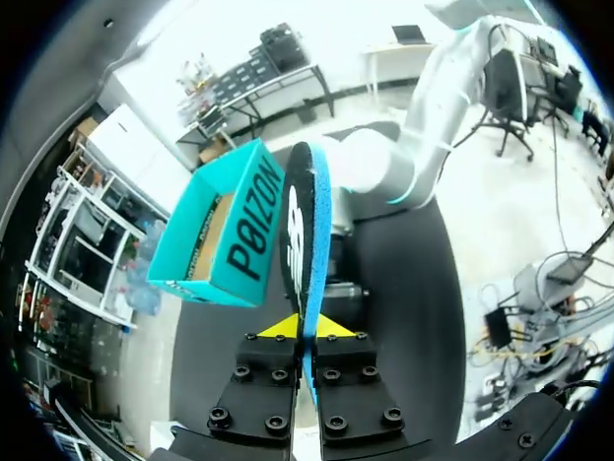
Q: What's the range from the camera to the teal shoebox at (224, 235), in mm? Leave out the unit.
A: 359
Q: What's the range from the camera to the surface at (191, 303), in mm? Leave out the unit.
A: 516
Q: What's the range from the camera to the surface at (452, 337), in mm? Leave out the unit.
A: 247
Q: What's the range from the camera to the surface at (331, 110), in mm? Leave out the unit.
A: 2323
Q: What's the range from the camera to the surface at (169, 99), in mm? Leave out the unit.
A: 2369
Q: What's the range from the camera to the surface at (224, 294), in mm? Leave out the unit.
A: 353
